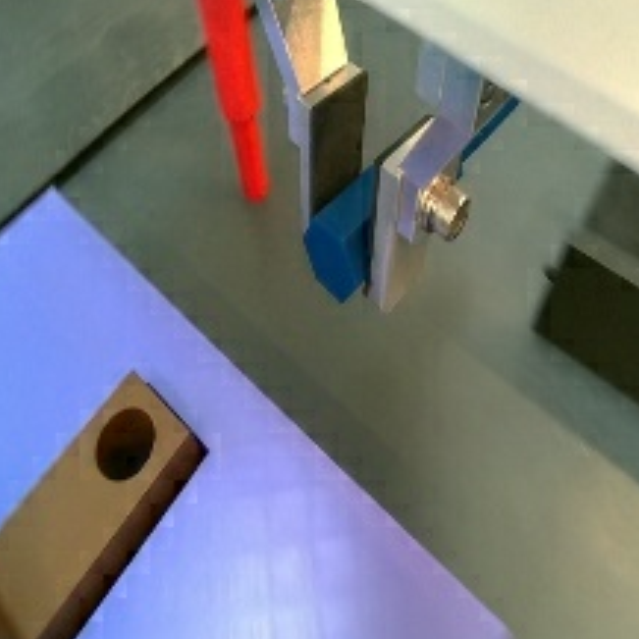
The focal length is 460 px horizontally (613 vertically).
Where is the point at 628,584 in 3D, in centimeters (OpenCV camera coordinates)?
(12.3, 7.9, 17.6)

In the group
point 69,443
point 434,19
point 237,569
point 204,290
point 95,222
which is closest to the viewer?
point 434,19

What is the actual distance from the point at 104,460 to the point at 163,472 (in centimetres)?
2.3

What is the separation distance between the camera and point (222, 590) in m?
0.135

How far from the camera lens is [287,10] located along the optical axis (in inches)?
4.57

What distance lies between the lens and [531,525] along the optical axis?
18.9cm

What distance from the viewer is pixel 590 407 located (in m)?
0.210

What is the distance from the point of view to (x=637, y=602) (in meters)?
0.173

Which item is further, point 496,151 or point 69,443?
point 496,151

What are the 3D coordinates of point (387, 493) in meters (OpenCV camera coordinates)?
(0.030, 0.057, 0.199)

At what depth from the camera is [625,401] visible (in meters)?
0.210

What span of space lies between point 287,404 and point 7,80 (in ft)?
0.744

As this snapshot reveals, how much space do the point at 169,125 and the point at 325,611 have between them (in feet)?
0.892

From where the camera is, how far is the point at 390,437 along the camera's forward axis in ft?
0.691

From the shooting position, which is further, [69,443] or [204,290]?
[204,290]

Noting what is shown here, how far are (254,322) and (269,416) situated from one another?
89 mm

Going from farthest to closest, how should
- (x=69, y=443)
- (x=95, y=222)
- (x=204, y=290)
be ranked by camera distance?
(x=95, y=222)
(x=204, y=290)
(x=69, y=443)

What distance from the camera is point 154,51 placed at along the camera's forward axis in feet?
1.073

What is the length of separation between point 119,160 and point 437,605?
281mm

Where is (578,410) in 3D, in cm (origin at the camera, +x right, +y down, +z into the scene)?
(12.1, 3.2, 21.0)

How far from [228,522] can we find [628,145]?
0.127 m

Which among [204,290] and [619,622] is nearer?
[619,622]

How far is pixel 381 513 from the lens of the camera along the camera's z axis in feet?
0.466
